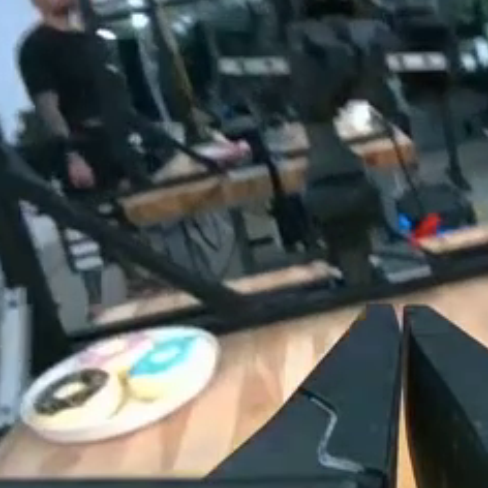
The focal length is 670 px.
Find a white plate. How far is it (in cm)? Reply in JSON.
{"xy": [112, 354], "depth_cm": 69.0}
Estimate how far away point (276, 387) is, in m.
0.616
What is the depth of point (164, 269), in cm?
74.9
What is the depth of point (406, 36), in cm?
53.4
